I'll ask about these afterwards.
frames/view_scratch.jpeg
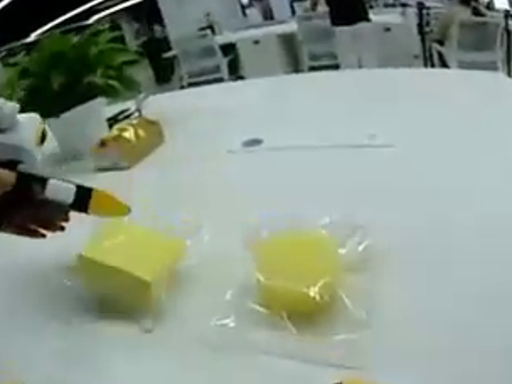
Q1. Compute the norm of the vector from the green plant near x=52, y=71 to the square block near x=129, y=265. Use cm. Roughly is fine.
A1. 61 cm

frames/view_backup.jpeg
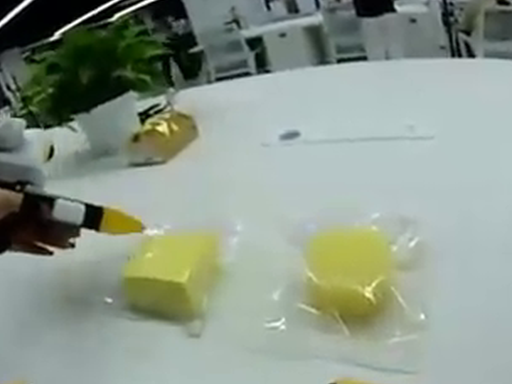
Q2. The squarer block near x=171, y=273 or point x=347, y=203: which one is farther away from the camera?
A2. point x=347, y=203

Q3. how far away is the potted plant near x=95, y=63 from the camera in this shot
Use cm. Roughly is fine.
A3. 71 cm

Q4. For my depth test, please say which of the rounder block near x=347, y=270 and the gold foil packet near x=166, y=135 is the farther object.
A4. the gold foil packet

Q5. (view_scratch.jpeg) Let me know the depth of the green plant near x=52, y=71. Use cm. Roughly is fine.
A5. 68 cm

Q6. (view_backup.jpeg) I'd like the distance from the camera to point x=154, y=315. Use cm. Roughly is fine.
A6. 31 cm

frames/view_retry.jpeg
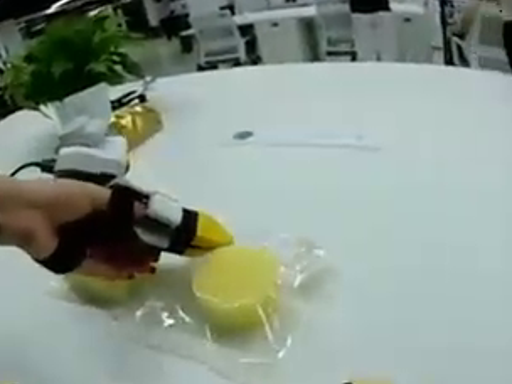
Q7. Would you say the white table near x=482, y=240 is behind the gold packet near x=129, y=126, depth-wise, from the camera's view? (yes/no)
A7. no

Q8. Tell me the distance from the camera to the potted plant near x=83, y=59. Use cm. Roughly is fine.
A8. 73 cm

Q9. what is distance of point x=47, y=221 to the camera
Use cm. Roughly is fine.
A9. 25 cm

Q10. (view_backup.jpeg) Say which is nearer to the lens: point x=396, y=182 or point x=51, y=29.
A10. point x=396, y=182

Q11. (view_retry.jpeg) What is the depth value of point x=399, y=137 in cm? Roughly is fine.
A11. 56 cm

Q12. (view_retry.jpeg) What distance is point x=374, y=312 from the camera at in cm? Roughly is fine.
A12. 29 cm

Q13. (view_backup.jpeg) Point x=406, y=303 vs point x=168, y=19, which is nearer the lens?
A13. point x=406, y=303

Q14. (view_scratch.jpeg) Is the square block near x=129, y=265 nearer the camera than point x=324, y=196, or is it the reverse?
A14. the square block near x=129, y=265

